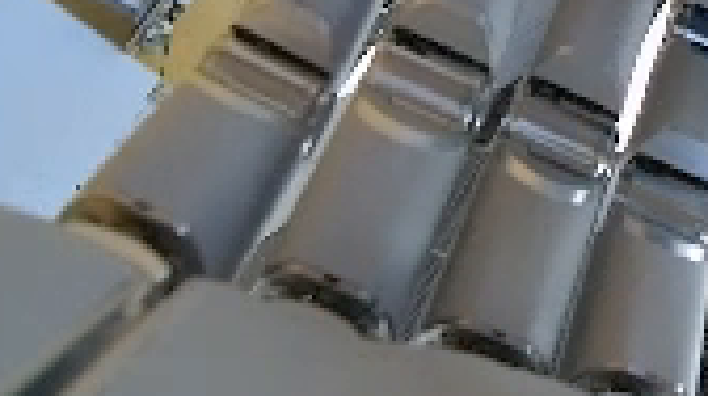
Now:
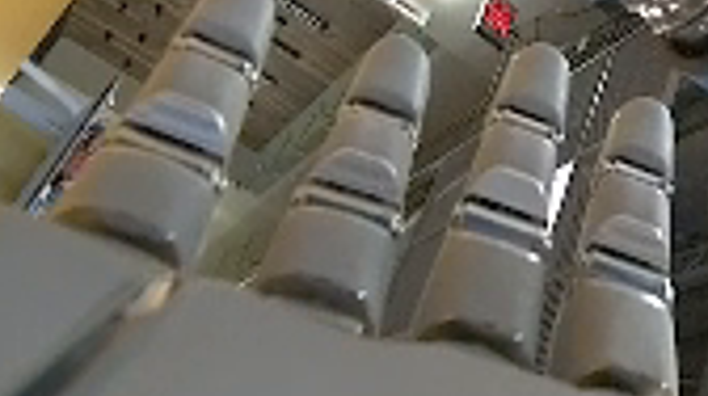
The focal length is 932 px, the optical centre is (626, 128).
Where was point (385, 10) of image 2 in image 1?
out of view
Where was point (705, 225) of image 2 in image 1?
out of view
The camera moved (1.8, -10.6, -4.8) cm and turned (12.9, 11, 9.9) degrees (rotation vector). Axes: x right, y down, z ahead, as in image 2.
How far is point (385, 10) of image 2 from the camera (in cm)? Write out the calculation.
Same point in image 1: out of view, so can't triangulate
Depth by eye ~ 546.0 cm
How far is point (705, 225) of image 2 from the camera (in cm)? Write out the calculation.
Same point in image 1: out of view, so can't triangulate
Depth by eye ~ 410.4 cm
